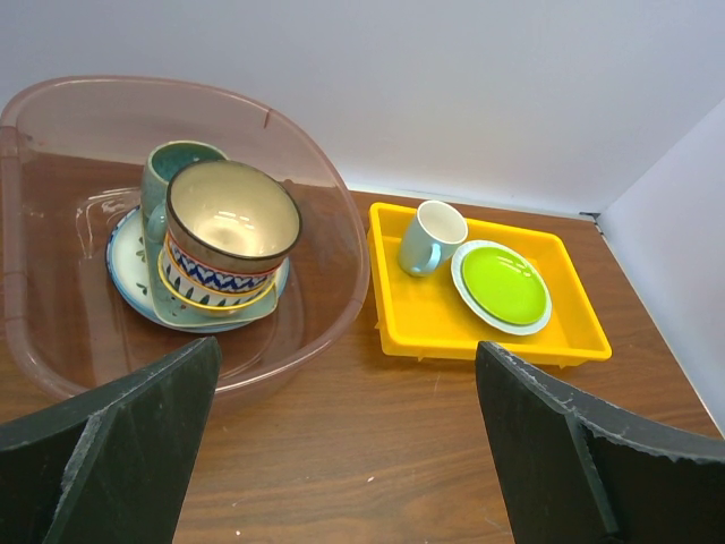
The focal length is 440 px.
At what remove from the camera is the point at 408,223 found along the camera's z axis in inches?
28.38

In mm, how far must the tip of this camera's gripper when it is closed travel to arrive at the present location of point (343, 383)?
429

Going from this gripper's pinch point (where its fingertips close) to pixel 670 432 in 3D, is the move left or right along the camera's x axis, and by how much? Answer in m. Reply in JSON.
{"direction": "right", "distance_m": 0.060}

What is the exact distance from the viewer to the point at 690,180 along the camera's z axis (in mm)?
869

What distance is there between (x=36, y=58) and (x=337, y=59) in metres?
0.382

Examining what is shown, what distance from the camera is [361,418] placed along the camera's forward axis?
543 millimetres

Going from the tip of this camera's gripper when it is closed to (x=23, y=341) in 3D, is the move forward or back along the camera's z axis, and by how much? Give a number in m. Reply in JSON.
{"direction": "forward", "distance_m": 0.170}

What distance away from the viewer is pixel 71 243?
54.4 cm

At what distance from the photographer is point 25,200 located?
40.3 centimetres

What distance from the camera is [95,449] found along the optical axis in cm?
8.1

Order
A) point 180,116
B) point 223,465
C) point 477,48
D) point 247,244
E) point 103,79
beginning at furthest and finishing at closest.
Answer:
point 477,48
point 180,116
point 103,79
point 223,465
point 247,244

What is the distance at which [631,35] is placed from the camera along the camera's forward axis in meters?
0.680

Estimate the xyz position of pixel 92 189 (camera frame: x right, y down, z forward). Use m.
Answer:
(-0.379, -0.117, 0.597)

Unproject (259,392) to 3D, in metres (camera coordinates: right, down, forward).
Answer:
(-0.129, 0.137, 0.519)

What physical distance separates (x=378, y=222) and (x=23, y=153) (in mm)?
429

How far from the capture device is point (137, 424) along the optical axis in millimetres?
95

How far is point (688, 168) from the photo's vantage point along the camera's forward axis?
0.873 m

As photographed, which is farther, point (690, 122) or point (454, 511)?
point (690, 122)

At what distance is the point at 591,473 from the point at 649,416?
2.575 feet

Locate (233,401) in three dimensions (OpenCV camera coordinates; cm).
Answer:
(-15.5, 14.4, 50.2)

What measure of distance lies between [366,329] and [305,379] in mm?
118

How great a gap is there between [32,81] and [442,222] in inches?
22.99

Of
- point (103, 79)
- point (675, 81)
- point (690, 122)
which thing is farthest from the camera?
point (690, 122)

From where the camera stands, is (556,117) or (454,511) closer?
(454,511)

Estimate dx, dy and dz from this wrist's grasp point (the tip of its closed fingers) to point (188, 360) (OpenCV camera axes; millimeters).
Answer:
(-42, -1, -26)

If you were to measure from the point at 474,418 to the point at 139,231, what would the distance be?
0.490 metres

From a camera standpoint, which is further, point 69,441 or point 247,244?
point 247,244
